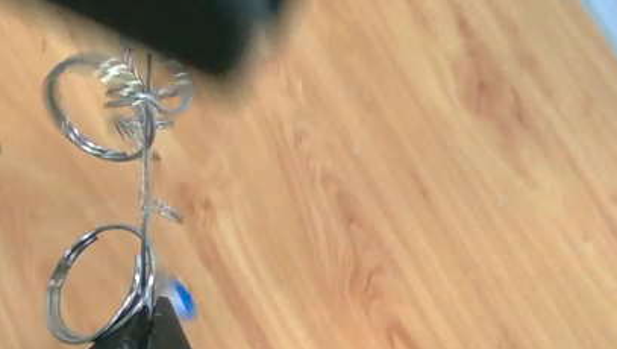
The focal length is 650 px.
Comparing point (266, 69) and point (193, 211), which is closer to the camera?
point (193, 211)

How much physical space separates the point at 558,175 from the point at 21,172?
0.43m

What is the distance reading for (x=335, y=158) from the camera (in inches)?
19.88

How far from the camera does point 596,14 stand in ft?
2.22

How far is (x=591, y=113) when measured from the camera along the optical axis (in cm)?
62.7

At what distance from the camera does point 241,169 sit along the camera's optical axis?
0.47 m

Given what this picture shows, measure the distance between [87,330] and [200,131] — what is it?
6.42 inches

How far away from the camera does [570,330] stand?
53.4 cm

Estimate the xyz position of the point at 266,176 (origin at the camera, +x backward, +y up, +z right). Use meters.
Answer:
(-0.475, -0.002, -0.032)

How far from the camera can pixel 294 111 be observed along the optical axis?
0.51m

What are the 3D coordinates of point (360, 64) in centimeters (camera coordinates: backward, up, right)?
(-54.5, 8.6, 3.7)

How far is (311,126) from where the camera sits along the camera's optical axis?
506 mm

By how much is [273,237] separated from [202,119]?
0.10 metres

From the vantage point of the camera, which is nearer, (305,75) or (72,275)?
(72,275)

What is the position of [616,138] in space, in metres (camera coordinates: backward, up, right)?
(-0.626, 0.028, 0.257)

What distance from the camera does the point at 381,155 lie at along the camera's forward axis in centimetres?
52.2

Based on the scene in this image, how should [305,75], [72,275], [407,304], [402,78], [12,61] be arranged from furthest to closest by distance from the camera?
[402,78], [305,75], [407,304], [12,61], [72,275]

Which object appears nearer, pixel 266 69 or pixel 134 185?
pixel 134 185

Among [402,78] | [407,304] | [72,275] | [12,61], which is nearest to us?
[72,275]

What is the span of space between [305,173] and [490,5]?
0.26m

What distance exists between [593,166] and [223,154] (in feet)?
1.06

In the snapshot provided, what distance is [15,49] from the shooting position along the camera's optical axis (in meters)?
0.43
